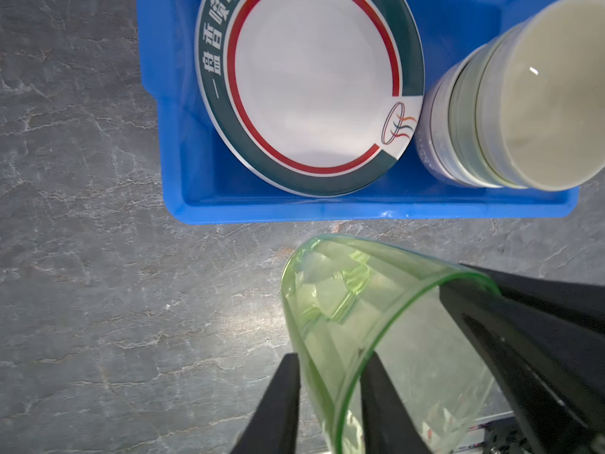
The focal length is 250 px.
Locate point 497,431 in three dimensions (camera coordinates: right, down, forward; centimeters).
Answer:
(29.7, 29.0, 36.6)

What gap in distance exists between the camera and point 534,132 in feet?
0.67

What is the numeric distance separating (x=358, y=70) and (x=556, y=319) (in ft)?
0.78

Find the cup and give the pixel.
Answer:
(350,314)

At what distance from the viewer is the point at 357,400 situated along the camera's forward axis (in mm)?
84

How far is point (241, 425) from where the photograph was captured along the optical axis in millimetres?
313

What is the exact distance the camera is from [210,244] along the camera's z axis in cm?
28.1

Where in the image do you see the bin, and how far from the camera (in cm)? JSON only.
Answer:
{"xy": [350, 214], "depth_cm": 19.5}

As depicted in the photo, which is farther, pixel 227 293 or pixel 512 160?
pixel 227 293

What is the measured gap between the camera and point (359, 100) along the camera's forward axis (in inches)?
9.54

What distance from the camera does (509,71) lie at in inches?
5.80

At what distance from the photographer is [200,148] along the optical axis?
218mm

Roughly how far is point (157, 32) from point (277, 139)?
103 mm

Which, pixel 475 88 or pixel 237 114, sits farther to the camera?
pixel 237 114

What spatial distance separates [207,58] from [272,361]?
0.957 feet

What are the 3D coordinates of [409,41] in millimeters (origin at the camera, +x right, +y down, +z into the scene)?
(100, -162, 229)

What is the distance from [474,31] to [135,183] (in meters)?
0.41

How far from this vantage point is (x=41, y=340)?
27.2 centimetres

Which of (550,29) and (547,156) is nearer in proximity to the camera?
(550,29)
